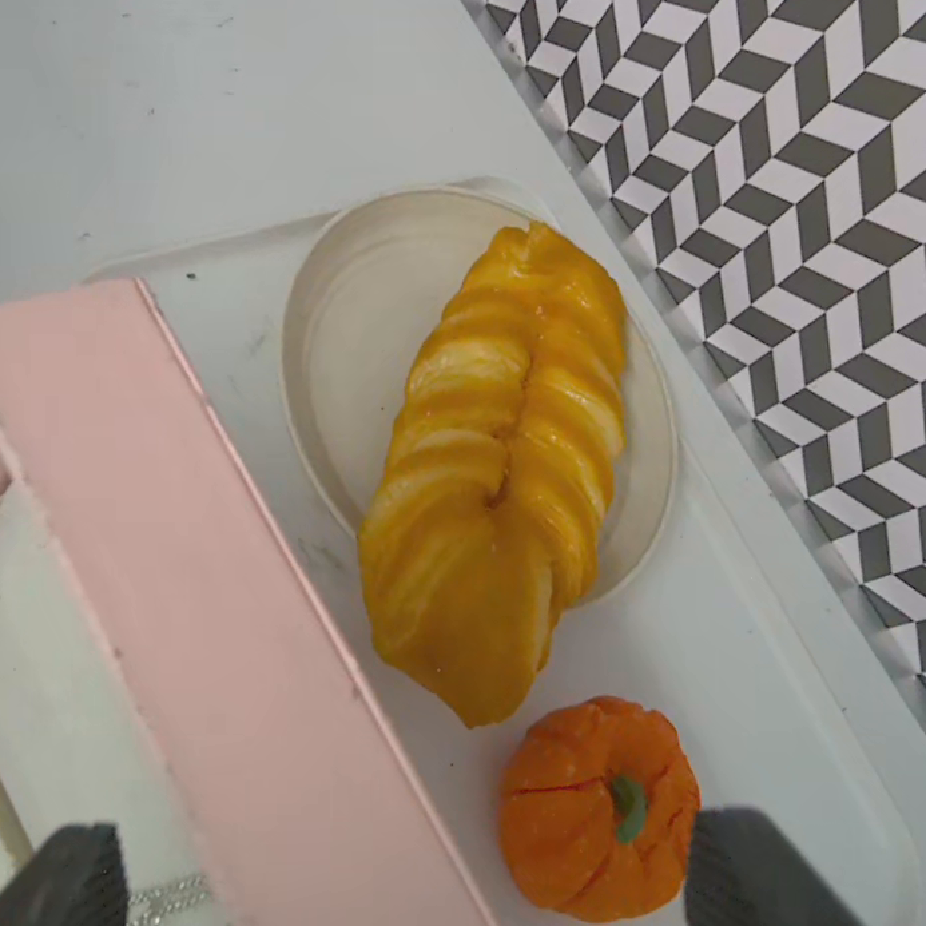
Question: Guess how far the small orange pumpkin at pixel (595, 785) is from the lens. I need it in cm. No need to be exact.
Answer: Approximately 33 cm

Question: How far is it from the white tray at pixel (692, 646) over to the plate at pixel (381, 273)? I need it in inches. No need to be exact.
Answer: Approximately 9 in

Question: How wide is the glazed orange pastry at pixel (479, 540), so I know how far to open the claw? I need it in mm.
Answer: Approximately 97 mm

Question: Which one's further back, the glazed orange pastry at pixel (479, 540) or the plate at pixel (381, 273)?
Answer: The plate

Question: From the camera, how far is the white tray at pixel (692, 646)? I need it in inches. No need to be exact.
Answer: Approximately 16 in

